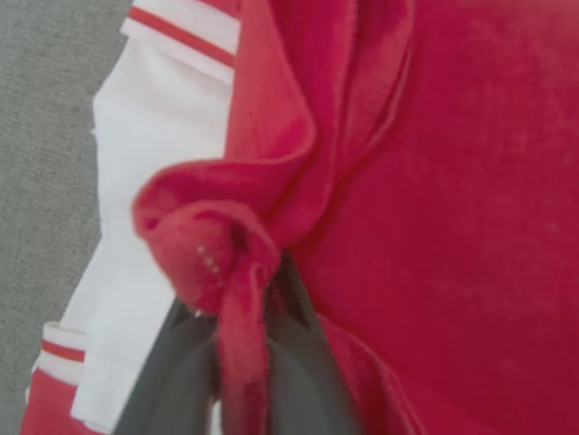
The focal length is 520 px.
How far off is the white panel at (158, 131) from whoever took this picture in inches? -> about 5.5 inches
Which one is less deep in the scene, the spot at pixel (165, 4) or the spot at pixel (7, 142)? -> the spot at pixel (165, 4)
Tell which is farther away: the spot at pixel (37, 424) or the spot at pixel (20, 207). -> the spot at pixel (20, 207)
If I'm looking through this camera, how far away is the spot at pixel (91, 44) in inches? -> about 7.2 inches
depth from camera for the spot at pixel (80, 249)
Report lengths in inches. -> about 6.8 inches
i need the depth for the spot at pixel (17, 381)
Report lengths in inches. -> about 6.9 inches
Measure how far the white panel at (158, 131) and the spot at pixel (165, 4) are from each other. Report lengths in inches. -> about 1.5 inches
